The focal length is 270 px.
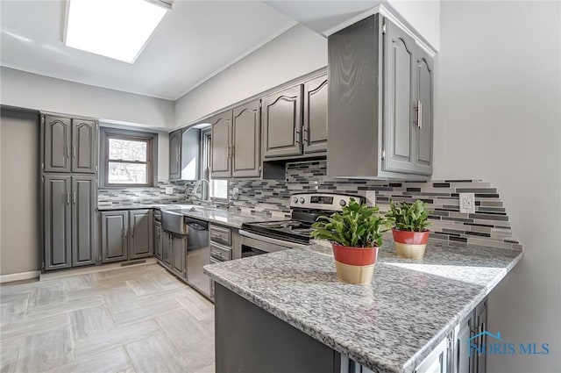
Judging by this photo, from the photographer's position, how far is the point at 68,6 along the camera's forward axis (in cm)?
207

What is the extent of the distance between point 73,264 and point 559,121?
15.9ft

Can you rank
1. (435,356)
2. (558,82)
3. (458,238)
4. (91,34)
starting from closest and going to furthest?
(435,356) → (558,82) → (458,238) → (91,34)

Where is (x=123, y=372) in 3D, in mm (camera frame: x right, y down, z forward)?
(-1020, 1204, 1747)

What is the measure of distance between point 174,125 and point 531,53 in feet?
14.1

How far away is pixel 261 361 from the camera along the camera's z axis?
86 cm

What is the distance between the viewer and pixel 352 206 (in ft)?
3.13

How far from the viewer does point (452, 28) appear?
163 cm

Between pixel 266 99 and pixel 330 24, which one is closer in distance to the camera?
pixel 330 24

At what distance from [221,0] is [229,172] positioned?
157 centimetres

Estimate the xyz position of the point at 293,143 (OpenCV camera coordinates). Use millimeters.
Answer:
(103, -349, 2188)

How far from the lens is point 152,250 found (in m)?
4.15

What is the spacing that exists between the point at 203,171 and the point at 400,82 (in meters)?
3.51

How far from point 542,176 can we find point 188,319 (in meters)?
2.67

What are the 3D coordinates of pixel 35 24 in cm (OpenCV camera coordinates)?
(-213, -141, 234)

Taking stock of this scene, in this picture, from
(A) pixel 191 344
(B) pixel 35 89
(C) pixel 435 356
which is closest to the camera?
(C) pixel 435 356

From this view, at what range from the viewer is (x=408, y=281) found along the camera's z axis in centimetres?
94

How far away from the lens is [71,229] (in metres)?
3.56

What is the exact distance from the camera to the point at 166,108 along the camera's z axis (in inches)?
172

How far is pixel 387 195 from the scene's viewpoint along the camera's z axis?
6.18ft

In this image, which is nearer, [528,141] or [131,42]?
[528,141]

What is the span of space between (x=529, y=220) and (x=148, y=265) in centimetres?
433

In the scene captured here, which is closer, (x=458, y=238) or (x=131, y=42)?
(x=458, y=238)
